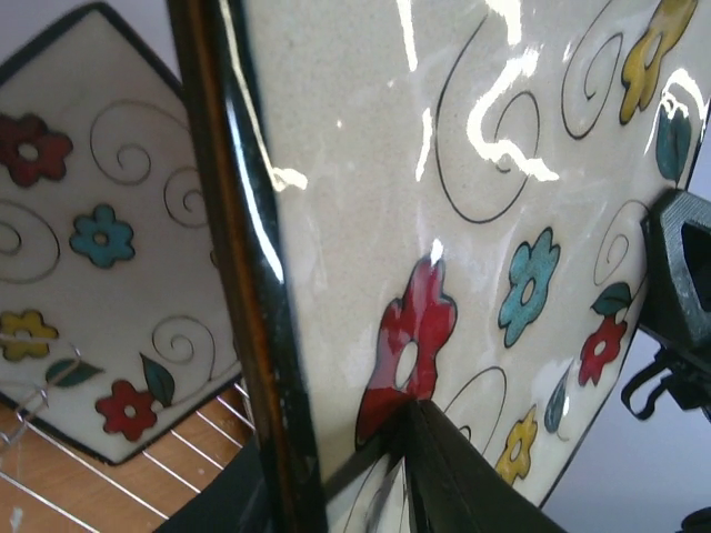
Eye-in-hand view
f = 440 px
In camera coordinates, the surface at (168, 506) has a depth of 360mm.
The camera sees the surface at (268, 332) at a depth of 63mm.
The front-to-back separation from the surface at (427, 455) back to the surface at (36, 312) is 193mm.
Measured from the camera, the surface at (370, 442) is 85mm away.
